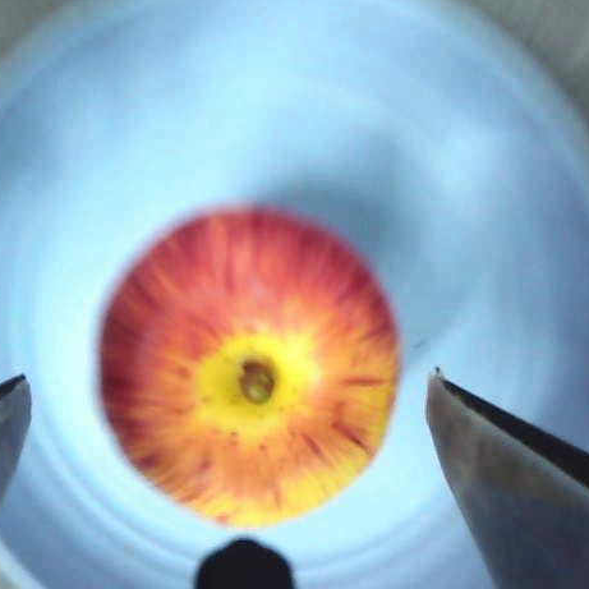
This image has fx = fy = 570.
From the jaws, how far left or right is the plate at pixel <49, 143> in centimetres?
Just about 6.2 centimeters to the left.
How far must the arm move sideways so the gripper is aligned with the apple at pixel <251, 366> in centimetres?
0.3 centimeters to the right, approximately.
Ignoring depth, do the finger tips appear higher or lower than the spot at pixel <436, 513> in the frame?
The finger tips are higher in the frame.
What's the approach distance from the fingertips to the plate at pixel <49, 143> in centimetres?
7.9 centimeters forward.
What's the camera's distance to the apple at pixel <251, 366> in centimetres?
It's 11.7 centimeters away.
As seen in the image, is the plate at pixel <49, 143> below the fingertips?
No.
